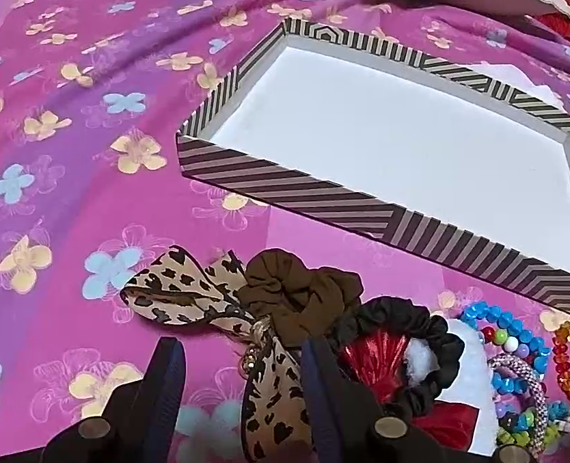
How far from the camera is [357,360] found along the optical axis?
180 mm

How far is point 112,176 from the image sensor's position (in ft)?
0.927

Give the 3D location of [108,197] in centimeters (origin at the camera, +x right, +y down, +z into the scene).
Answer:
(-12.2, -2.4, 27.2)

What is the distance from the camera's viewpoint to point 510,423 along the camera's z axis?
18.4 cm

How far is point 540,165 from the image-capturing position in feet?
1.142

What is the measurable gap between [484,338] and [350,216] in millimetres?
113

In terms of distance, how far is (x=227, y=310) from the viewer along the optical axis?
206mm

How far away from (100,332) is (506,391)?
0.757 ft

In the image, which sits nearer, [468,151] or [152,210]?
[152,210]

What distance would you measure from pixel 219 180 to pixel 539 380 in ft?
0.796

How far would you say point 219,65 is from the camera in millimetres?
378

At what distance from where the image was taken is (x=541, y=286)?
0.789 ft

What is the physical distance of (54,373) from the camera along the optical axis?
193 millimetres

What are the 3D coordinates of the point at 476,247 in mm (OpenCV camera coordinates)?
(117, 9, 239)

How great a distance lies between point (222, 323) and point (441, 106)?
306mm

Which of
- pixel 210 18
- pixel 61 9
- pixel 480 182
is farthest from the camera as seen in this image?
pixel 61 9

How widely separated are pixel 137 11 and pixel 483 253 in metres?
0.507

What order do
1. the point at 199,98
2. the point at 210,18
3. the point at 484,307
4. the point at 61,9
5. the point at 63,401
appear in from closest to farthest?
the point at 63,401 < the point at 484,307 < the point at 199,98 < the point at 210,18 < the point at 61,9

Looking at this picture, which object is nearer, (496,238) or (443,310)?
(443,310)

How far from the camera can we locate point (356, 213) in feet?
0.845

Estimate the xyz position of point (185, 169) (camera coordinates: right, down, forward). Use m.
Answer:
(-0.069, -0.043, 0.286)

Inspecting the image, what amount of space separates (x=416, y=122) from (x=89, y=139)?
0.283m

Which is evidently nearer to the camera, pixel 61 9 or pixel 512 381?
pixel 512 381
